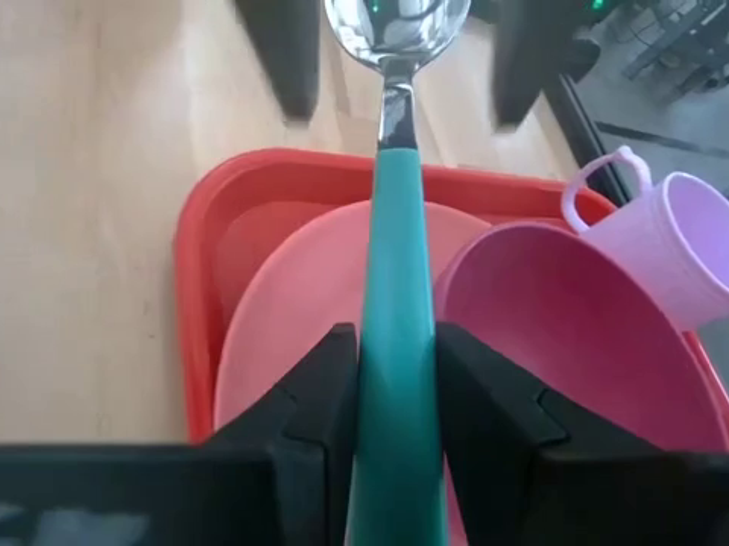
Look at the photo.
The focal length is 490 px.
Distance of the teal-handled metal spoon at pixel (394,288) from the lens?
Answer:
about 9.8 centimetres
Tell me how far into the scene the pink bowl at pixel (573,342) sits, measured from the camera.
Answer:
about 25.1 centimetres
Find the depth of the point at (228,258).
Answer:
about 23.2 centimetres
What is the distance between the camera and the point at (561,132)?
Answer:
about 45.2 centimetres
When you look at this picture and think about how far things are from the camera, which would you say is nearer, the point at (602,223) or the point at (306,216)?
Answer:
the point at (306,216)
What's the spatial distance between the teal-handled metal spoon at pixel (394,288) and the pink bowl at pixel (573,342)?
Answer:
about 18.5 centimetres
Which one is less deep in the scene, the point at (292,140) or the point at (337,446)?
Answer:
the point at (337,446)
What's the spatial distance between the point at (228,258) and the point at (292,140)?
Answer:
about 9.7 centimetres
